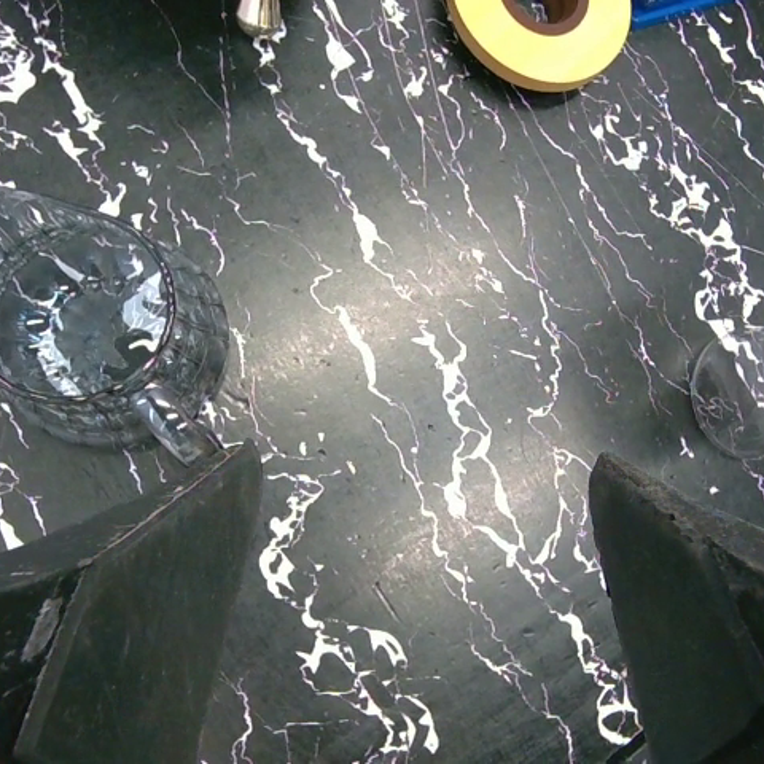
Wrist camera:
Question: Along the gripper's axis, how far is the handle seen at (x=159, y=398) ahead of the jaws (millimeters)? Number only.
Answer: 79

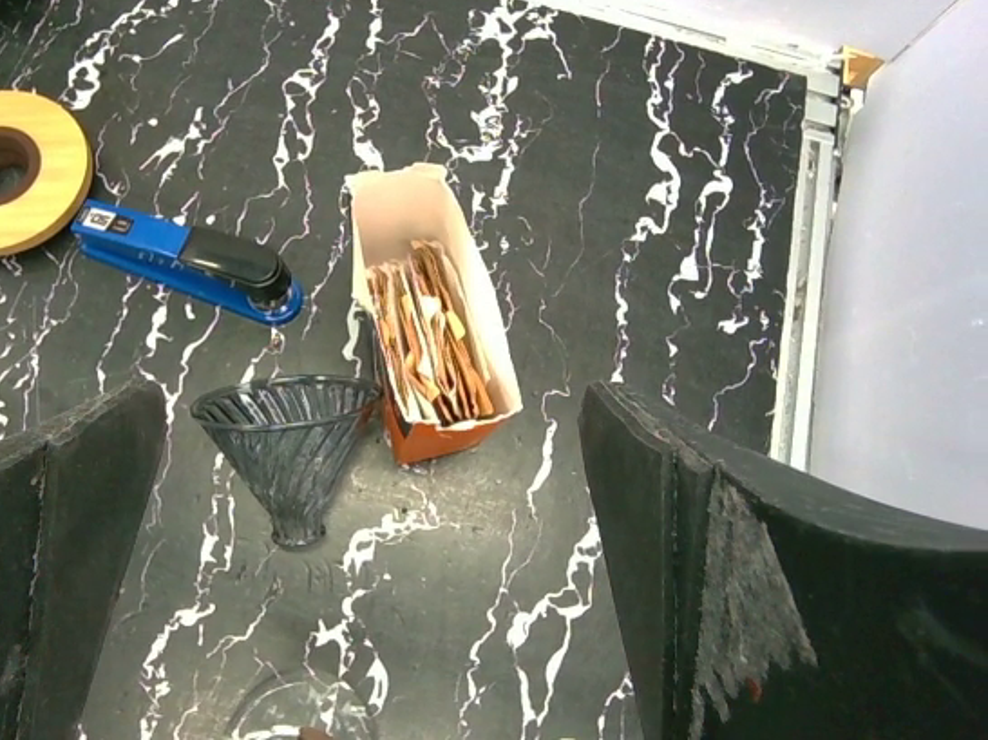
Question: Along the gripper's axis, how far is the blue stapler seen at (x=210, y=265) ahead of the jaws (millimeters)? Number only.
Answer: 212

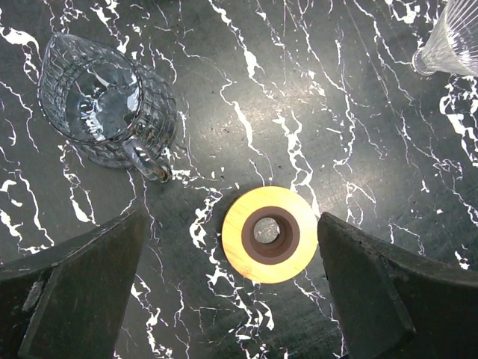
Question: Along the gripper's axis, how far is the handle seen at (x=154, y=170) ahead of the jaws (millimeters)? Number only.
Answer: 78

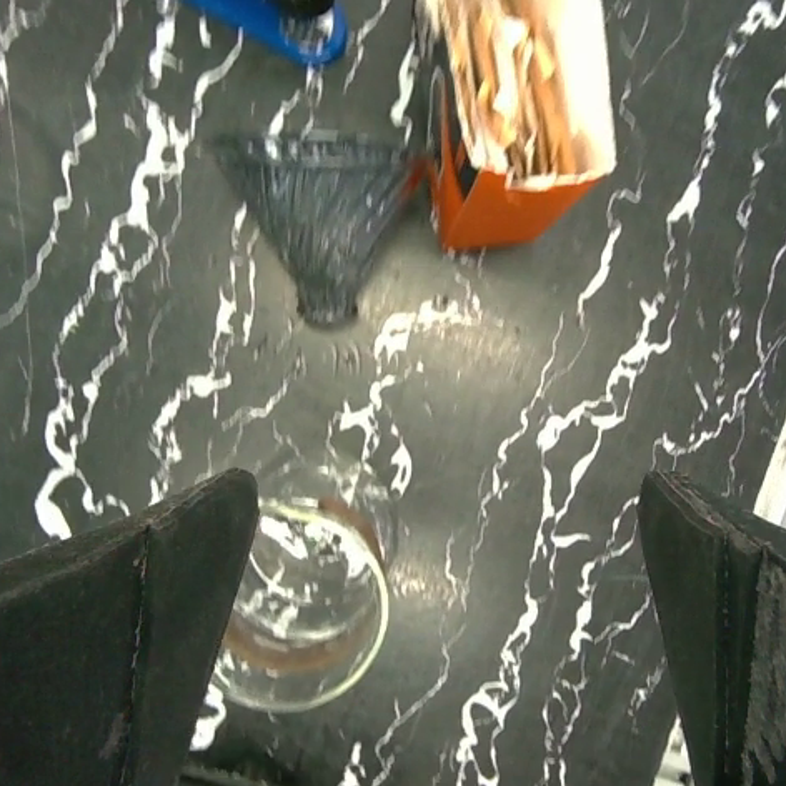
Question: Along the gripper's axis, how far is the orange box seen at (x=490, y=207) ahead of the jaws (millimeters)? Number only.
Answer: 166

